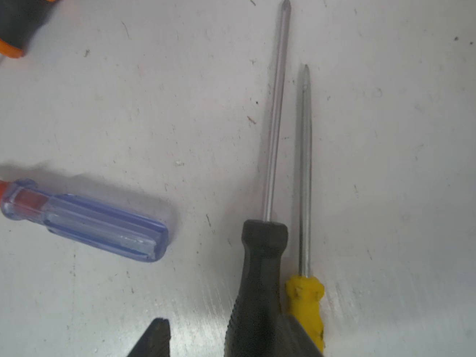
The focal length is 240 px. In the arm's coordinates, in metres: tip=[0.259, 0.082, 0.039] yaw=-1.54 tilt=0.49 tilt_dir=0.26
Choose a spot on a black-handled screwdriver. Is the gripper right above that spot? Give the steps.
Black-handled screwdriver: pixel (254, 298)
Going straight down, the gripper lands at: (214, 295)
Gap right in the picture ≈ 0.018 m
Gap up in the picture ≈ 0.008 m
Picture right, in the arm's axes = (cos(yaw), sin(yaw)) = (cos(-1.54), sin(-1.54)) = (0.031, -1.000)
Picture up, in the arm's axes = (-sin(yaw), cos(yaw)) = (1.000, 0.031)
Move = gap right × picture right + gap up × picture up = 0.018 × (0.031, -1.000) + 0.008 × (1.000, 0.031) = (0.009, -0.018) m
Target = tip + move = (0.259, 0.082) + (0.009, -0.018) = (0.268, 0.064) m
Length of the move = √(0.009² + (-0.018)²) = 0.02012 m
Lined up (within 0.02 m)? 0.02012 ≥ 0.02, so no
